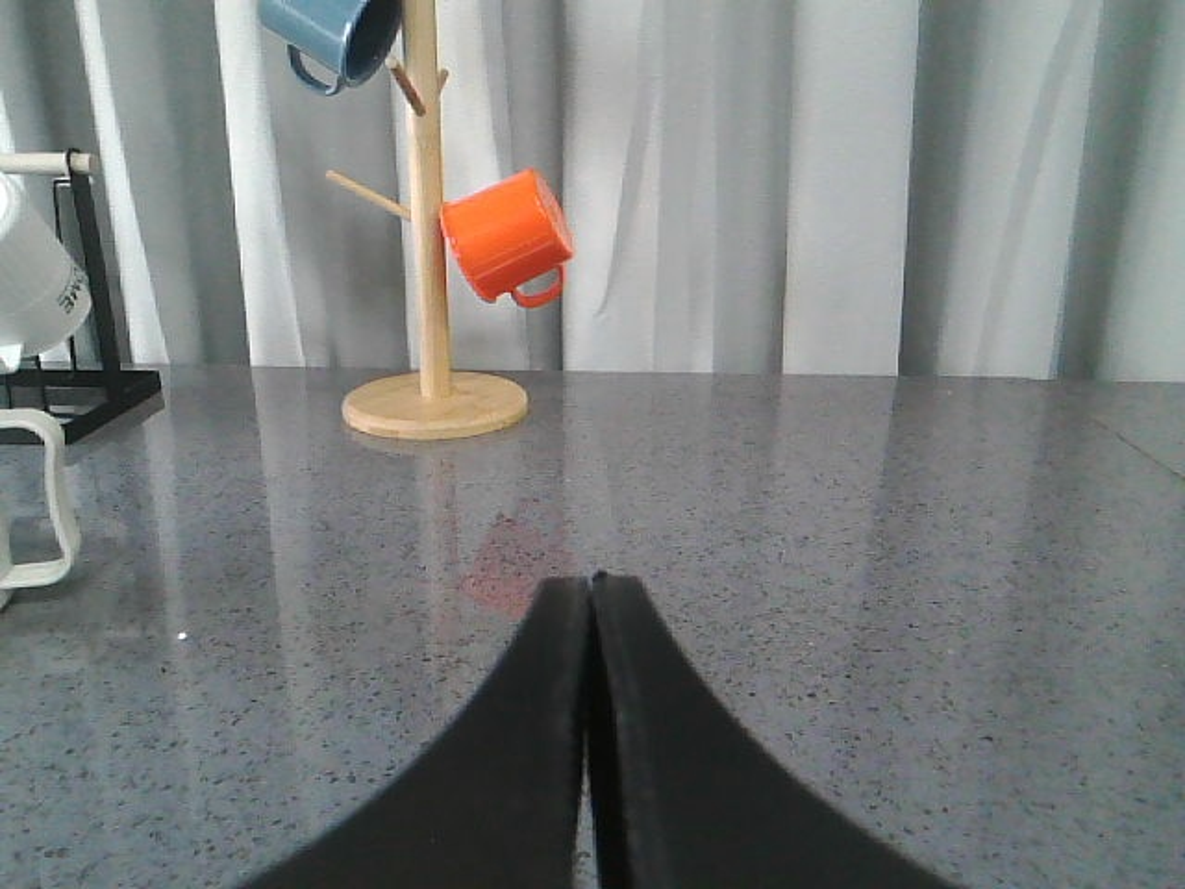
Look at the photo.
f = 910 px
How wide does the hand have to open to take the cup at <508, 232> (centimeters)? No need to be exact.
8 cm
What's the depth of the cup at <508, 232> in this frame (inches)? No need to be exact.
23 in
